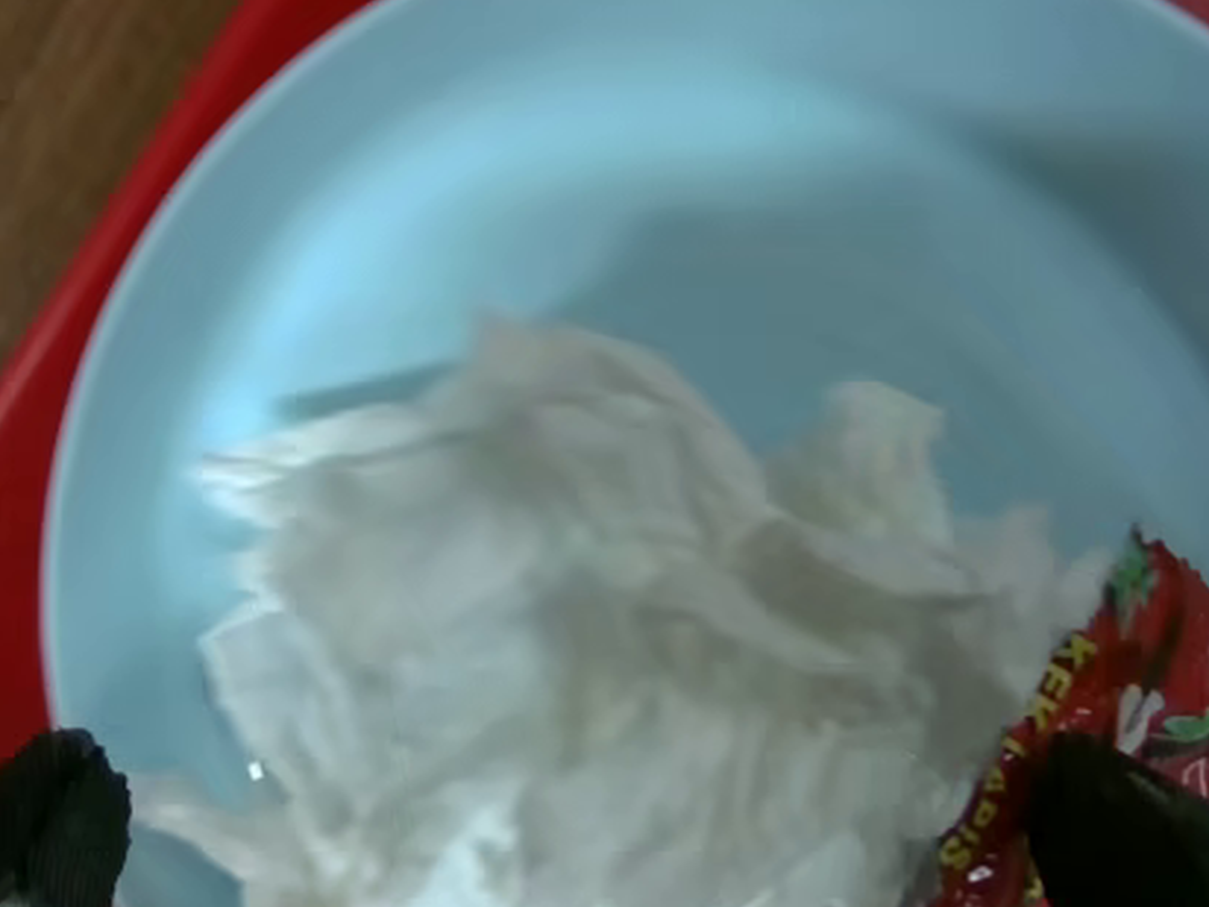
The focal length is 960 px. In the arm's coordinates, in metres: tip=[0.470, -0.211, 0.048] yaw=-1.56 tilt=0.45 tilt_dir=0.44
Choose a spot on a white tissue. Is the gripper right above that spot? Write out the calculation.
White tissue: pixel (626, 664)
Spot straight below the gripper: (618, 690)
Gap right in the picture: about 0.001 m
Gap up in the picture: about 0.003 m
Picture right, in the arm's axes = (cos(yaw), sin(yaw)) = (cos(-1.56), sin(-1.56)) = (0.011, -1.000)
Picture up, in the arm's axes = (-sin(yaw), cos(yaw)) = (1.000, 0.011)
Move = gap right * picture right + gap up * picture up = 0.001 * (0.011, -1.000) + 0.003 * (1.000, 0.011) = (0.003, -0.001) m
New position = tip + move = (0.470, -0.211) + (0.003, -0.001) = (0.473, -0.212) m
Distance to move = sqrt(0.003^2 + (-0.001)^2) = 0.003 m
Lined up (within 0.02 m)? 0.003 < 0.02, so yes
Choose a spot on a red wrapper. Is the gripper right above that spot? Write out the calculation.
Red wrapper: pixel (1175, 679)
Spot straight below the gripper: (618, 690)
Gap right in the picture: about 0.063 m
Gap up in the picture: about 0.008 m
Picture right, in the arm's axes = (cos(yaw), sin(yaw)) = (cos(-1.56), sin(-1.56)) = (0.011, -1.000)
Picture up, in the arm's axes = (-sin(yaw), cos(yaw)) = (1.000, 0.011)
Move = gap right * picture right + gap up * picture up = 0.063 * (0.011, -1.000) + 0.008 * (1.000, 0.011) = (0.009, -0.063) m
New position = tip + move = (0.470, -0.211) + (0.009, -0.063) = (0.479, -0.274) m
Distance to move = sqrt(0.009^2 + (-0.063)^2) = 0.064 m
Lined up (within 0.02 m)? 0.064 >= 0.02, so no
